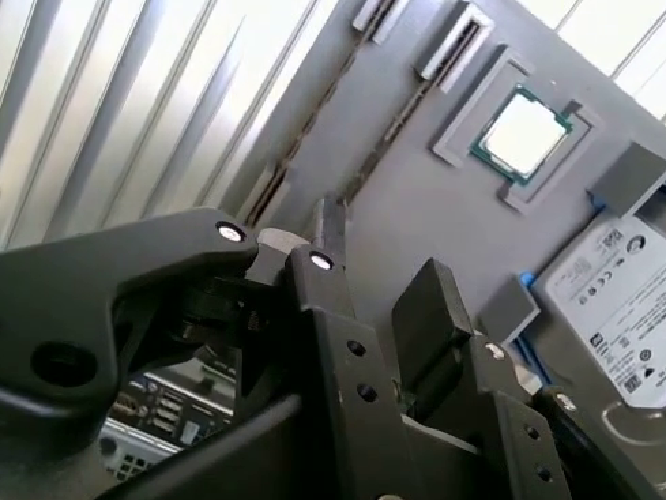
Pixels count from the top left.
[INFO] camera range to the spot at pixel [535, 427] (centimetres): 9.3
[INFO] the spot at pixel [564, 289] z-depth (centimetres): 27.6
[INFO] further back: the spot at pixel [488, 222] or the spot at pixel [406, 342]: spot at pixel [488, 222]
